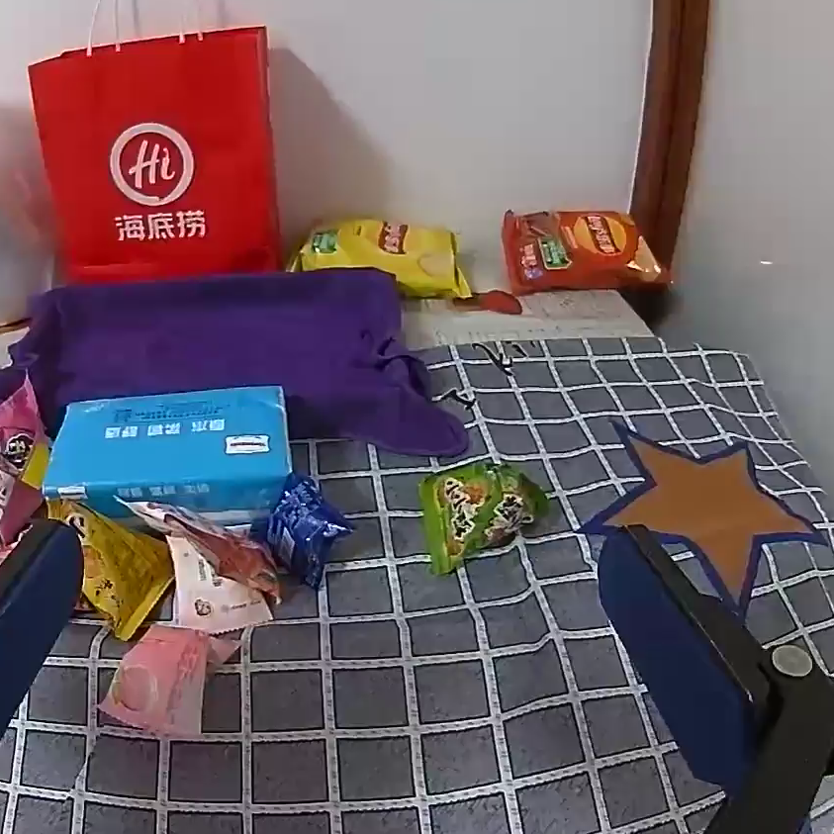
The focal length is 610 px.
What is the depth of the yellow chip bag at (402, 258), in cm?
64.1
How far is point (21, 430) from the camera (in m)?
0.373
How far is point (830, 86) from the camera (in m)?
0.376
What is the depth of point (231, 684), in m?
0.281
